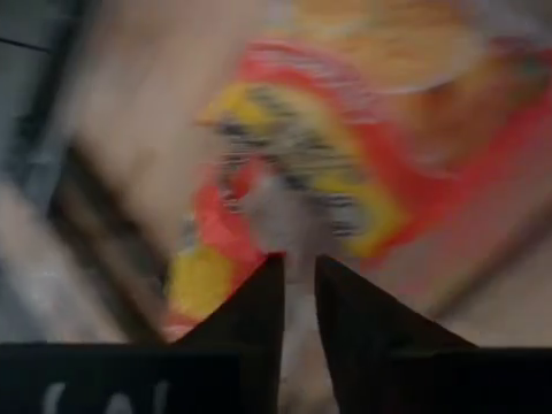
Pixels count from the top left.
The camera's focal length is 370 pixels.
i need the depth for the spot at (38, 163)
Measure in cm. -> Approximately 33.1 cm.
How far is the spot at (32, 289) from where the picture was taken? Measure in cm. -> 36.4 cm.
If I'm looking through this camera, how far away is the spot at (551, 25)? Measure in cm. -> 15.0 cm from the camera.
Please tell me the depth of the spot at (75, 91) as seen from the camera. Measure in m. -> The spot at (75, 91) sits about 0.295 m away.
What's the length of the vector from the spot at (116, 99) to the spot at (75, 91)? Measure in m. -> 0.049 m
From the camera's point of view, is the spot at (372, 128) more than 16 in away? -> No.
